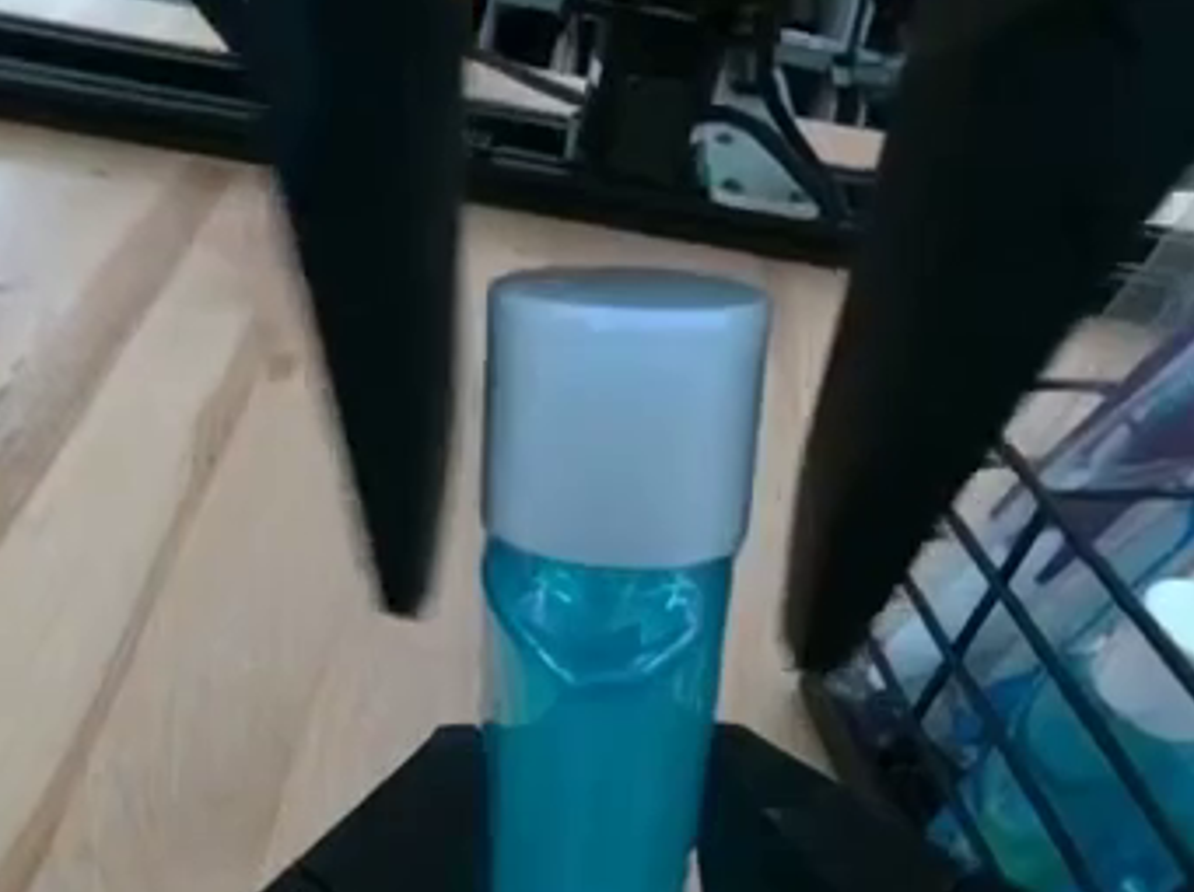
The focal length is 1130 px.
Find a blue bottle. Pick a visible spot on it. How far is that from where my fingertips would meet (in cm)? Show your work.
Where the fingertips would meet: pixel (587, 767), depth ~ 10.9 cm
Blue bottle: pixel (586, 746), depth ~ 8.9 cm
Ahead = object depth - fingertip depth = 8.9 - 10.9 = -2.0 cm
Right of the fingertips ~ -0.2 cm
Down from the fingertips ~ -0.5 cm
Total distance = sqrt(ahead**2 + right**2 + down**2) = sqrt((-2.0)**2 + (-0.2)**2 + (-0.5)**2) = 2.1 cm
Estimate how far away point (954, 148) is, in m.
0.075
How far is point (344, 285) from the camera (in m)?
0.081
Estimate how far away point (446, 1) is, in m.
0.075
